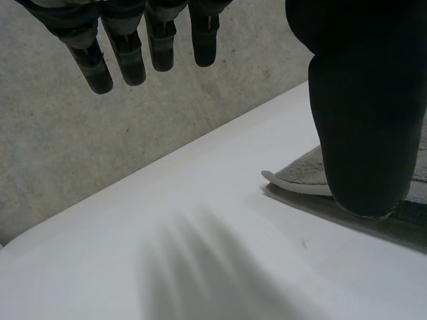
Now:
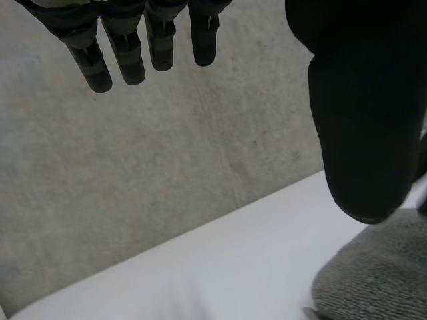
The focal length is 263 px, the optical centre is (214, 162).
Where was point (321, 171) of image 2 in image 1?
[292, 89]
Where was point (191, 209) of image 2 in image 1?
[167, 133]
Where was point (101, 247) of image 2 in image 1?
[82, 176]
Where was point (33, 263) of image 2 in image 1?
[16, 196]
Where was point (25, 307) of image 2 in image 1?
[17, 235]
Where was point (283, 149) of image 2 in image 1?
[253, 67]
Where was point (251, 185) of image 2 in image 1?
[224, 106]
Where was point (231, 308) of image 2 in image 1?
[205, 195]
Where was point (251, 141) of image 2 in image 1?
[221, 60]
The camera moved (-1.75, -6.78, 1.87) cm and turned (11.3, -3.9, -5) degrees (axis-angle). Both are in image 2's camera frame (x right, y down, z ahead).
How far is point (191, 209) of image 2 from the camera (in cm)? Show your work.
In image 1: (167, 133)
Lens distortion: small
With the camera's turn undone = (167, 133) rotated by (-11.3, 3.9, 5) degrees = (186, 182)
Shift in y = 182 − 209 = -27 px
Pixels from centre = 182 − 162 = 20 px
Depth = (focal length × move down − pixels from centre × move ahead) / shift = (263 × (-6.78) − 20 × 1.87) / (-27) = (-1783.14 − 37.4) / (-27) = -1820.54 / (-27) = 67.4 cm
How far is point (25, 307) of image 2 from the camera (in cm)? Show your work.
In image 1: (17, 235)
Lens distortion: small
With the camera's turn undone = (17, 235) rotated by (-11.3, 3.9, 5) degrees = (23, 272)
Shift in y = 272 − 307 = -35 px
Pixels from centre = 272 − 162 = 110 px
Depth = (focal length × move down − pixels from centre × move ahead) / shift = (263 × (-6.78) − 110 × 1.87) / (-35) = (-1783.14 − 205.7) / (-35) = -1988.84 / (-35) = 56.8 cm
